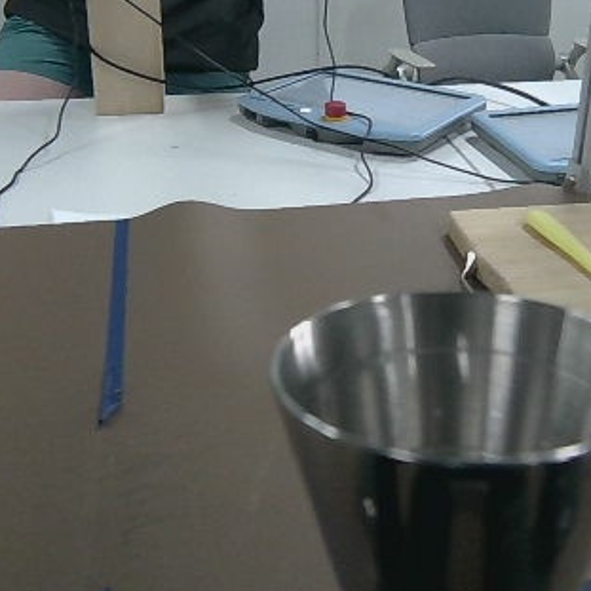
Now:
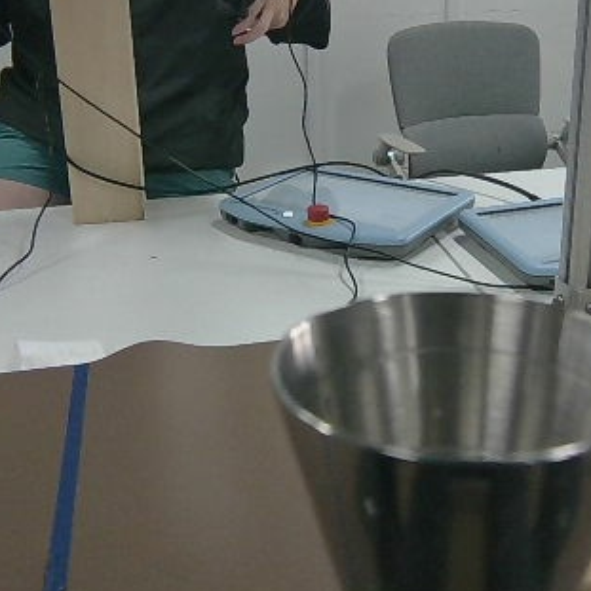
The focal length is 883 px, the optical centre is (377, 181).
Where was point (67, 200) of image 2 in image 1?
[88, 93]
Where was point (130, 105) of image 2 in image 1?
[153, 0]
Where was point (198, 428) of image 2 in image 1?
[234, 273]
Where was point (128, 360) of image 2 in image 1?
[164, 216]
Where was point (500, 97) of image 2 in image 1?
[511, 16]
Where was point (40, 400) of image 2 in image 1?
[86, 245]
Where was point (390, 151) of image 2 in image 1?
[400, 65]
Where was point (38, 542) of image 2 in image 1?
[94, 356]
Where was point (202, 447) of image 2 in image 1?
[238, 288]
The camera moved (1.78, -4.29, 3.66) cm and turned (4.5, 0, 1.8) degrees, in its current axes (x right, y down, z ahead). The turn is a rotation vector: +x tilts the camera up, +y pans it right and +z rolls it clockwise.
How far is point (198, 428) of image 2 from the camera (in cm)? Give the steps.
In image 1: (234, 273)
Lens distortion: small
Corrected for the turn = (234, 273) rotated by (-4.5, 0, -1.8) degrees = (236, 348)
Shift in y = 348 - 428 = -80 px
Pixels from centre = 348 - 181 = 167 px
Depth = (focal length · move down - pixels from centre · move ahead) / shift = (883 · (-4.29) - 167 · 3.66) / (-80) = (-3788.07 - 611.22) / (-80) = -4399.29 / (-80) = 55.0 cm
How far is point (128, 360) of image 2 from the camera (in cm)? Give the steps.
In image 1: (164, 216)
Lens distortion: small
Corrected for the turn = (164, 216) rotated by (-4.5, 0, -1.8) degrees = (165, 293)
Shift in y = 293 - 360 = -67 px
Pixels from centre = 293 - 181 = 112 px
Depth = (focal length · move down - pixels from centre · move ahead) / shift = (883 · (-4.29) - 112 · 3.66) / (-67) = (-3788.07 - 409.92) / (-67) = -4197.99 / (-67) = 62.7 cm
